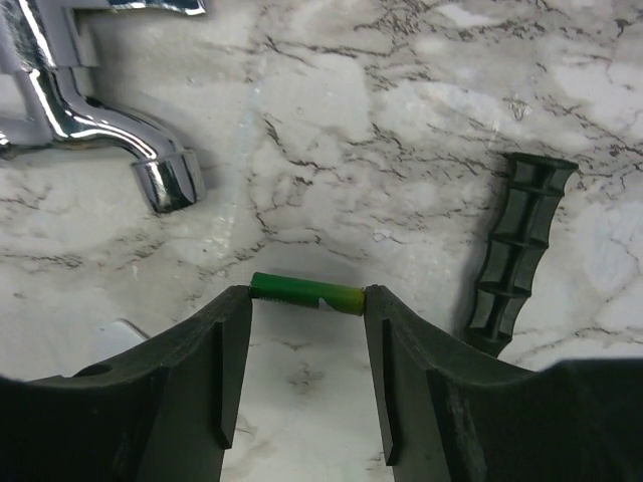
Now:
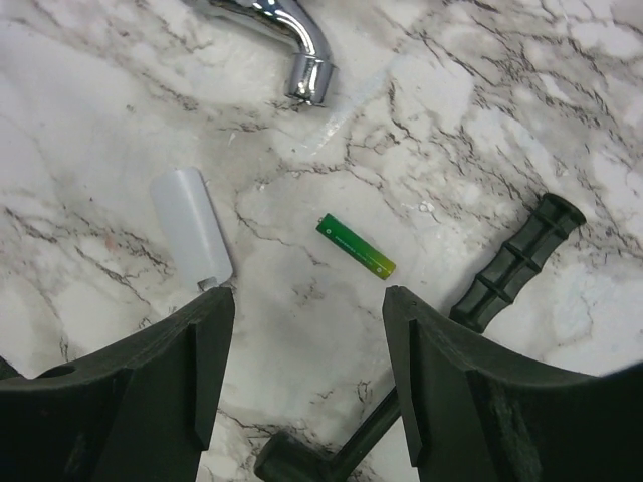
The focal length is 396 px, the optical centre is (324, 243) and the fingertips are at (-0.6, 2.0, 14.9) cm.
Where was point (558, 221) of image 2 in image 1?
[543, 185]
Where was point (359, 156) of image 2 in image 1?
[276, 220]
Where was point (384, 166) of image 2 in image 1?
[310, 216]
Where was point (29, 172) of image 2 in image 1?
out of view
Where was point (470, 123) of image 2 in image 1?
[382, 115]
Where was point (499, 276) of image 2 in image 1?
[501, 275]
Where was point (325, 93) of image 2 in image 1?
[194, 187]
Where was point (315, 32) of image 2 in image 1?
[140, 126]
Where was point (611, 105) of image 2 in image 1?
out of view
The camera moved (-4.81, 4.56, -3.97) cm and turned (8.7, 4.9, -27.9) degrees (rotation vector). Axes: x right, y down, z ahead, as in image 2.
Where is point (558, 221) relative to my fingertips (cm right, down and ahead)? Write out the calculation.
In image 1: (543, 185)
Lens distortion: small
With the camera's turn undone = (543, 185) rotated by (-8.7, -4.9, 27.9) degrees = (491, 342)
Parallax in y = 342 - 221 = 121 px
Pixels from centre = 342 - 243 = 99 px
Depth = (focal length * move down - pixels from centre * move ahead) / parallax = (396 * 4.56 - 99 * (-3.97)) / 121 = (1805.76 - (-393.03)) / 121 = 2198.79 / 121 = 18.2 cm
Right of the camera = (x - centre x) * depth / focal length = (558 - 324) * 18.2 / 396 = 10.8 cm
Down from the camera = (y - centre y) * depth / focal length = (221 - 243) * 18.2 / 396 = -1.0 cm
From the fingertips = (right, down, depth) - fingertips = (10.8, -1.0, 18.2) - (-0.6, 2.0, 14.9) = (11.4, -3.0, 3.3) cm
Between the fingers? no
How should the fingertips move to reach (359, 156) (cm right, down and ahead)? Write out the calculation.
In image 1: (276, 220)
Lens distortion: small
With the camera's turn undone = (276, 220) rotated by (-8.7, -4.9, 27.9) degrees = (245, 250)
Parallax in x = 245 - 359 = -114 px
Pixels from centre = 245 - 324 = -79 px
Depth = (focal length * move right - pixels from centre * move ahead) / parallax = (396 * (-4.81) - (-79) * (-3.97)) / (-114) = (-1904.76 - 313.63) / (-114) = -2218.39 / (-114) = 19.5 cm
Right of the camera = (x - centre x) * depth / focal length = (359 - 324) * 19.5 / 396 = 1.7 cm
Down from the camera = (y - centre y) * depth / focal length = (156 - 243) * 19.5 / 396 = -4.3 cm
From the fingertips = (right, down, depth) - fingertips = (1.7, -4.3, 19.5) - (-0.6, 2.0, 14.9) = (2.3, -6.3, 4.6) cm
Between the fingers? no
